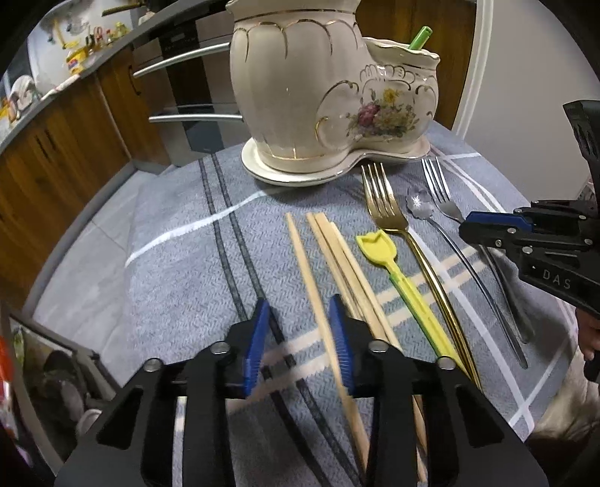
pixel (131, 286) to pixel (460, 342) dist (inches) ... 9
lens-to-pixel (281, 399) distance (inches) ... 4
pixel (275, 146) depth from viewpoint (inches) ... 6
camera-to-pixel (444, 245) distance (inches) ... 6
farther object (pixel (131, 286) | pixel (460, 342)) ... pixel (131, 286)
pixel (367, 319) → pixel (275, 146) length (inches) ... 5
